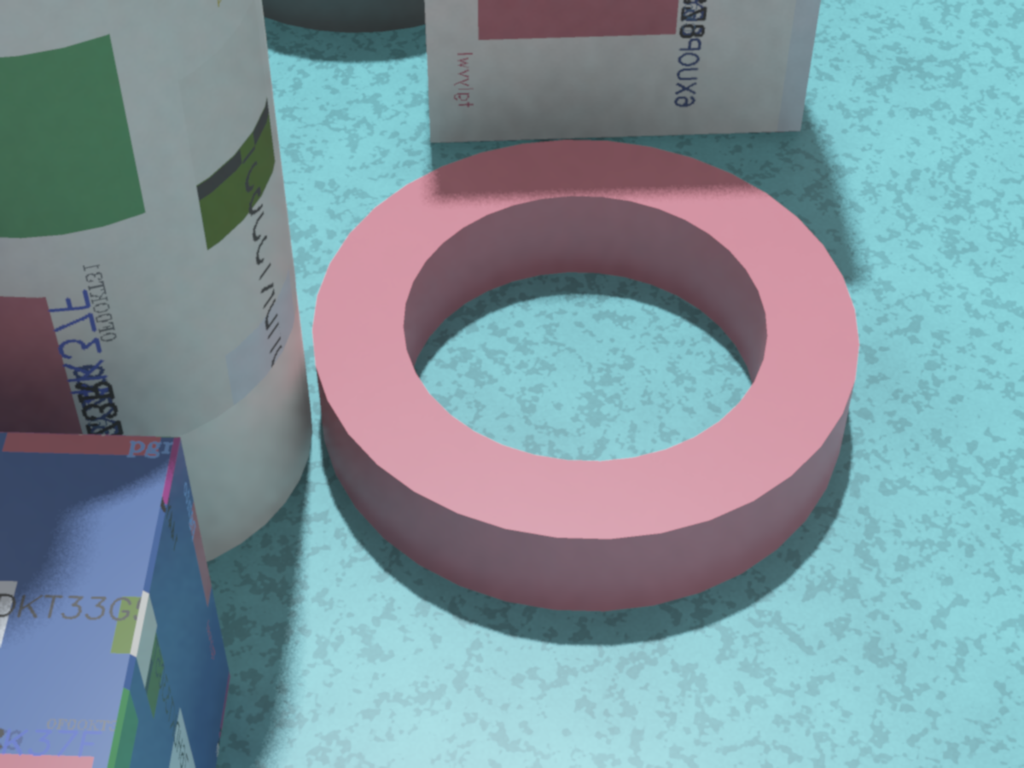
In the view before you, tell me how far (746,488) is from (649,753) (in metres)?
0.05

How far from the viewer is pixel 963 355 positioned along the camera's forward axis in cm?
40.8

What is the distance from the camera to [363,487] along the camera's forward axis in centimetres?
36.9

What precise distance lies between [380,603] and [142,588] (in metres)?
0.09

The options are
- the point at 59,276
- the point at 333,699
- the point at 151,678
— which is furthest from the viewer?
the point at 333,699

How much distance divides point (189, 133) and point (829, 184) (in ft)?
0.65

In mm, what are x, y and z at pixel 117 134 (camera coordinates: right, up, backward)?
(-62, 39, -284)

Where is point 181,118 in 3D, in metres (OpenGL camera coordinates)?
(-0.053, 0.042, -0.291)

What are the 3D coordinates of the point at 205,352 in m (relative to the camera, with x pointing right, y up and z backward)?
(-0.055, 0.006, -0.329)

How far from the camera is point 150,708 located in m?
0.28

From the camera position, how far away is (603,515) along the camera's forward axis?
0.35m

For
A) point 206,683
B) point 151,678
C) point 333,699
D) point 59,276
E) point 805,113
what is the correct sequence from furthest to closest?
1. point 805,113
2. point 333,699
3. point 206,683
4. point 59,276
5. point 151,678

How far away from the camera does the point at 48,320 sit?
0.31m

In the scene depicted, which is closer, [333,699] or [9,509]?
[9,509]

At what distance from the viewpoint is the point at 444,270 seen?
0.40 meters

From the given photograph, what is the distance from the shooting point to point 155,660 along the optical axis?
283mm

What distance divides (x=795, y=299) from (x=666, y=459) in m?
0.05

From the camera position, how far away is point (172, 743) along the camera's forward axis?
0.976 feet

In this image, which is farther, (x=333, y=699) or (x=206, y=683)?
(x=333, y=699)

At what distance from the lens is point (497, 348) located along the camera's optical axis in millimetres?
409

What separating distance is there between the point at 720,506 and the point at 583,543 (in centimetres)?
2.8

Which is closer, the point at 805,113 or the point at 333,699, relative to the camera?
the point at 333,699

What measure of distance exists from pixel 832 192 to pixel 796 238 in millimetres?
50
